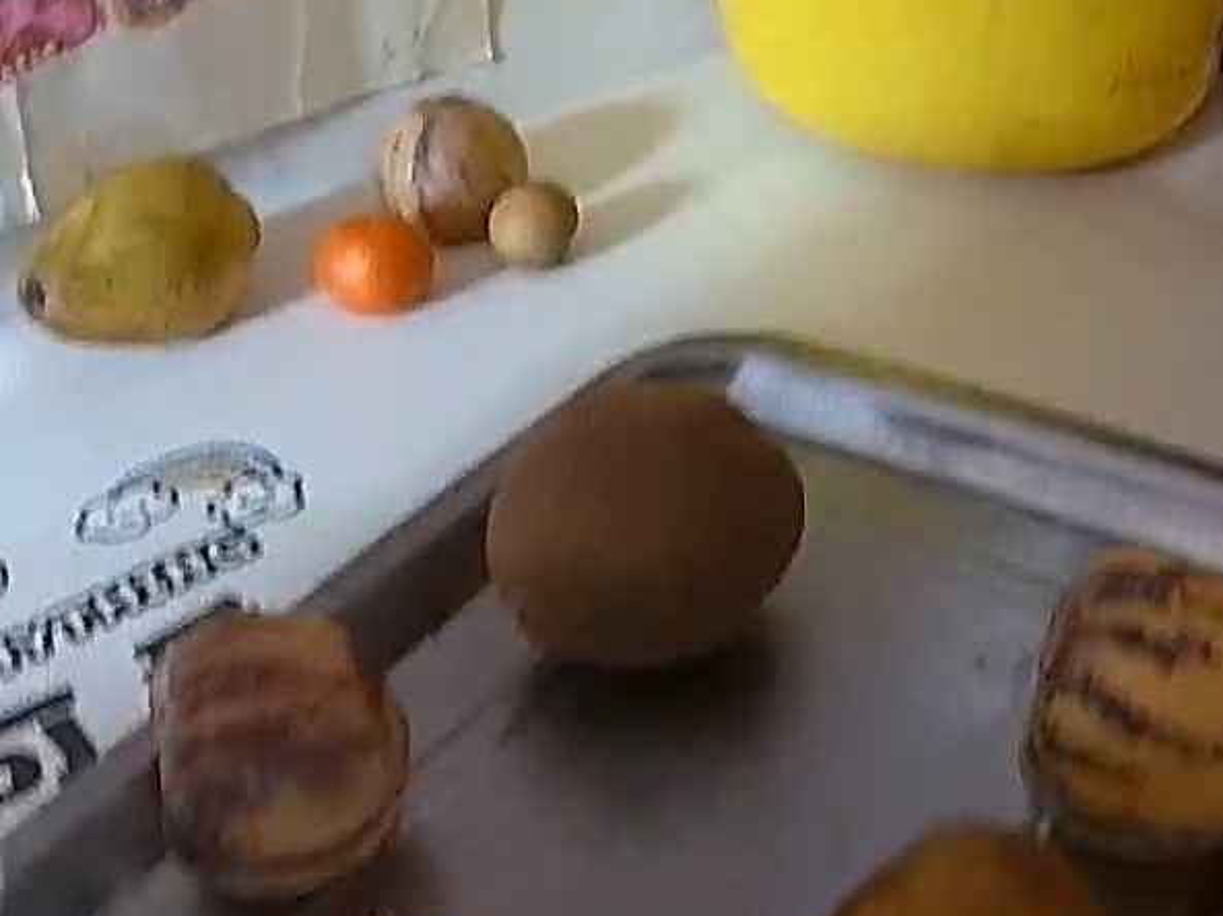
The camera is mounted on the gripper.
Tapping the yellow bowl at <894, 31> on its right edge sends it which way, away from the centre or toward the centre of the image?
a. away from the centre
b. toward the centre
b. toward the centre
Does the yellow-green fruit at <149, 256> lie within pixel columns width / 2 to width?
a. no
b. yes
a. no
